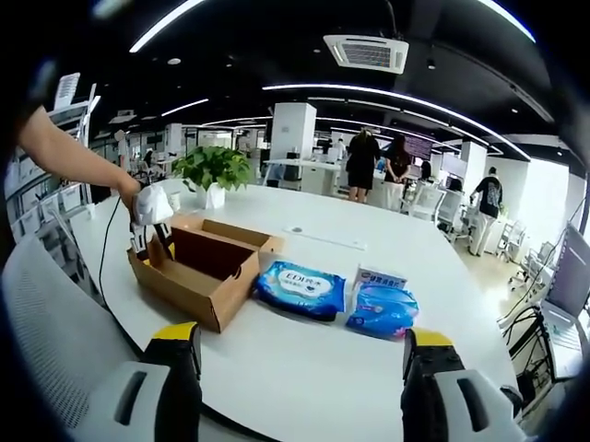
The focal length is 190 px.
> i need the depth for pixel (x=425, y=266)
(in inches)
21.8 inches
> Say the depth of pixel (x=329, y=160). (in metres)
5.361 metres
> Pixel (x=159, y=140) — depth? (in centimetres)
467.7 centimetres
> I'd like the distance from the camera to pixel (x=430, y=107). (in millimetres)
3469 millimetres
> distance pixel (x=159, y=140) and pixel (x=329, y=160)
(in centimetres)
574.8 centimetres
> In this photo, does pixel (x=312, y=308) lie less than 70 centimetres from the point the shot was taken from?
Yes
